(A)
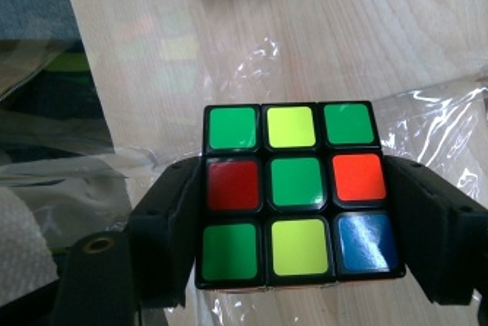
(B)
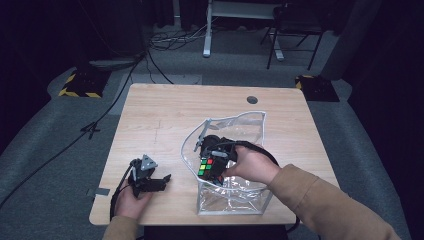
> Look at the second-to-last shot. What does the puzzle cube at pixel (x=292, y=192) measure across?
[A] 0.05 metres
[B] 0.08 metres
A
